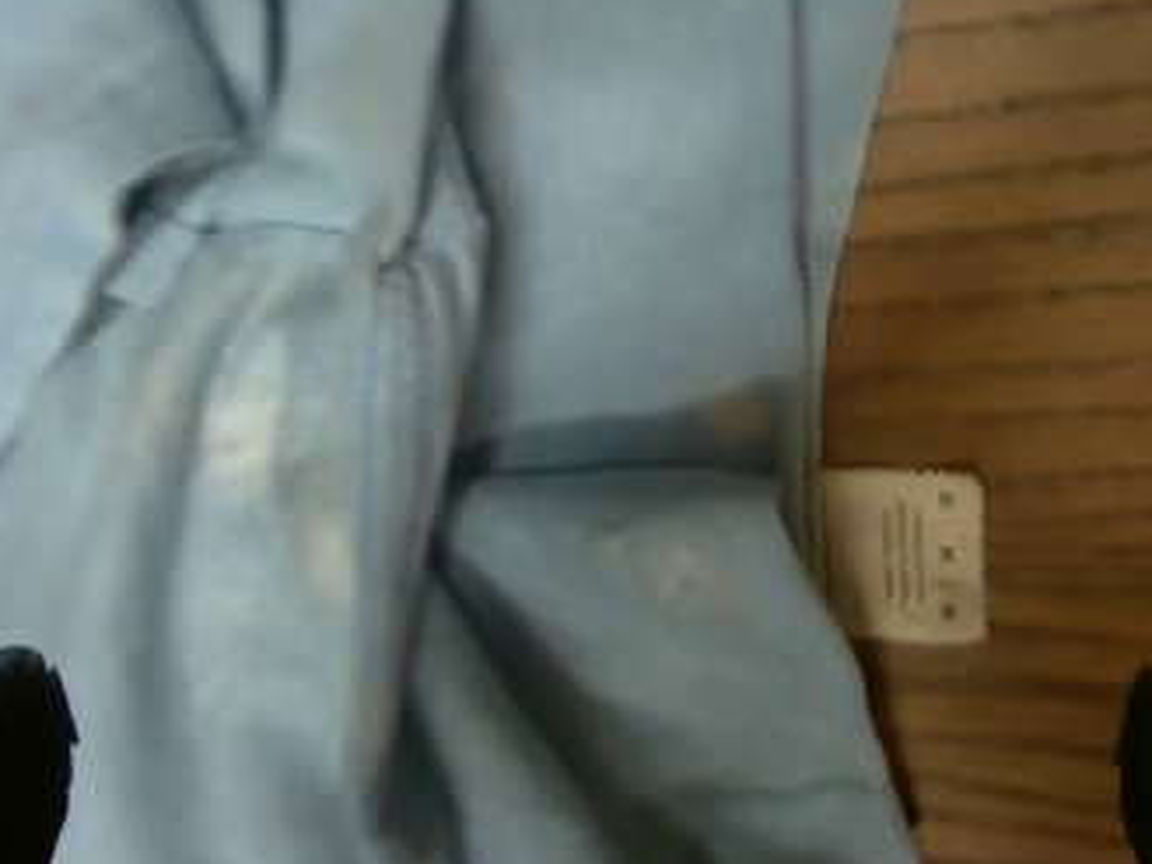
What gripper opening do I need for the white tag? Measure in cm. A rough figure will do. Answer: 2 cm
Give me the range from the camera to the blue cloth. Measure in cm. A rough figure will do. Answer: 20 cm
